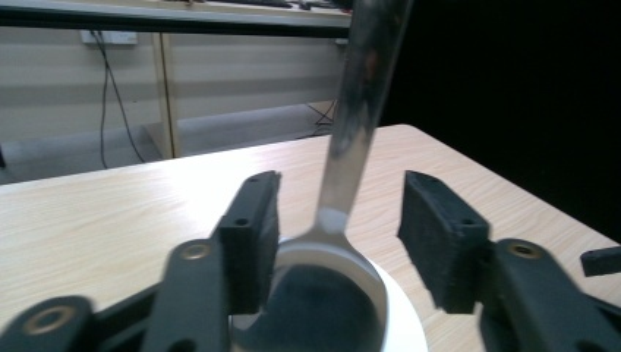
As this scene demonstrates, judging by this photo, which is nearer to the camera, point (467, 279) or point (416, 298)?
point (467, 279)

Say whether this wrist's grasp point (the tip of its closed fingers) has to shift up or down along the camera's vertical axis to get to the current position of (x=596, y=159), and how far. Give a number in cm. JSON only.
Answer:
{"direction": "up", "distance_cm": 5.9}

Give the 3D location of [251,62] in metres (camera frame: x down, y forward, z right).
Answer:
(-0.550, 1.534, -0.288)

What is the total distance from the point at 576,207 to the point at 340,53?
1335 millimetres

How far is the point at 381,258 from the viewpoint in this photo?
366 millimetres

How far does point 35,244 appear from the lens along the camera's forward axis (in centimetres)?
31.4

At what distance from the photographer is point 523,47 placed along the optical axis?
1.04 metres

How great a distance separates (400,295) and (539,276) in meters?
0.27

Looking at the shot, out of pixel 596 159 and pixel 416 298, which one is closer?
pixel 416 298

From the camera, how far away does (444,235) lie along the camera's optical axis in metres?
0.08

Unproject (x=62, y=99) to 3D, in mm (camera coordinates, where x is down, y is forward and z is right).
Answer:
(-282, 1149, -907)

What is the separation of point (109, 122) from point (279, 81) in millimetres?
817

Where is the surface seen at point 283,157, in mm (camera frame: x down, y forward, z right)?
(-30, 522, -45)

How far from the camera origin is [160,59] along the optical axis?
1.27 metres

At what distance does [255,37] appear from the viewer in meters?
1.48

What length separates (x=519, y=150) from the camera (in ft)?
3.66

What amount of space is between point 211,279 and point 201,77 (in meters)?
1.52

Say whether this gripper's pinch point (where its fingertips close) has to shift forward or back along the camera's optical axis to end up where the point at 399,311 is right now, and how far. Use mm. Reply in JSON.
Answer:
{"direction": "forward", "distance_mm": 185}

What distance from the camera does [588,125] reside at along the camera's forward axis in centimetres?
94.5

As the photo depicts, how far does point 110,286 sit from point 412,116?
1.40 meters

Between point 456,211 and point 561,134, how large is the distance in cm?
120.7

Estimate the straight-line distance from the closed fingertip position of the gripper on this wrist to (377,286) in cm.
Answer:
7.9

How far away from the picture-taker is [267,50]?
1.55 m

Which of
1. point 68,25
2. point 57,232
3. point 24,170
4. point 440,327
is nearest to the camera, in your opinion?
point 440,327

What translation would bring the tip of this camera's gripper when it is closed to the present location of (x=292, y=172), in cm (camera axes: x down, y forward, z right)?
(-1.4, 37.7, -3.8)

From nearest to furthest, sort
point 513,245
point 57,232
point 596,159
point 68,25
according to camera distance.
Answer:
point 513,245, point 57,232, point 68,25, point 596,159
